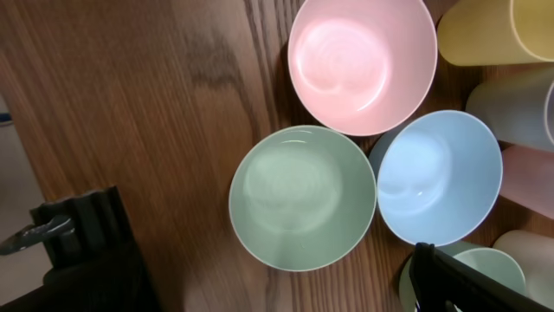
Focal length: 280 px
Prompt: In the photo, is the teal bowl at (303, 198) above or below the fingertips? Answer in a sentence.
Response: The teal bowl at (303, 198) appears above the fingertips in the photo.

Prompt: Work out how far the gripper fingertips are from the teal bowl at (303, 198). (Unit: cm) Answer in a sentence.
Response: The Euclidean distance from the gripper fingertips to the teal bowl at (303, 198) is 17.6 centimetres.

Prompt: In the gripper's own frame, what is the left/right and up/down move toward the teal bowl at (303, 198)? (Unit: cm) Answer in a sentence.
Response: Aligning the claw with the teal bowl at (303, 198) in gripper coordinates takes 2.5 centimetres right and 8.2 centimetres down.

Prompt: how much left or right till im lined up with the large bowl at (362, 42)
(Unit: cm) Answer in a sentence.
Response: The left-right offset of the large bowl at (362, 42) with respect to the end effector is 7.7 centimetres right.

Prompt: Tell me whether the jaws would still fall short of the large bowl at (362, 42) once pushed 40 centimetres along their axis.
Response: no

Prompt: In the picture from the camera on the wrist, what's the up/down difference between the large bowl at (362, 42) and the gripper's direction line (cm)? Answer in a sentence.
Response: Measured in the wrist cam image, the large bowl at (362, 42)'s vertical distance from the end effector's aim line is 5.4 centimetres up.

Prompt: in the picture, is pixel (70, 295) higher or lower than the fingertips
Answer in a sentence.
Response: In the picture, pixel (70, 295) appears lower than the fingertips.

